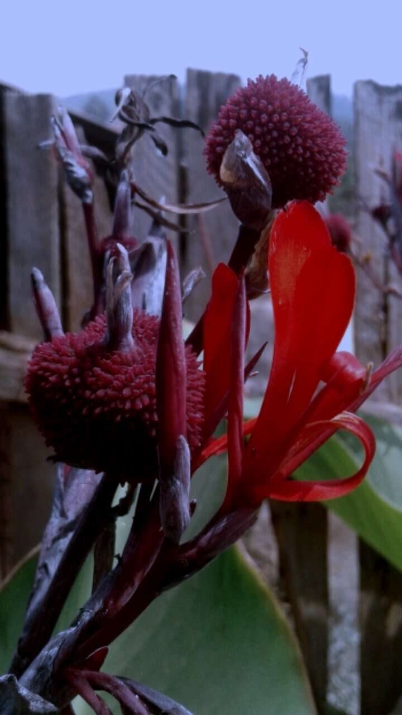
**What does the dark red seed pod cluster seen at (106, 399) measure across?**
approximately 3.5 centimetres

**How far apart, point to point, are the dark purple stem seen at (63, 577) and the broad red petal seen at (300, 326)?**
approximately 7.4 centimetres

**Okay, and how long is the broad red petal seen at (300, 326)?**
approximately 4.9 centimetres

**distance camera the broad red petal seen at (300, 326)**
approximately 19.8 centimetres

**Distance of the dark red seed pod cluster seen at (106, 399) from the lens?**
approximately 19.2 centimetres

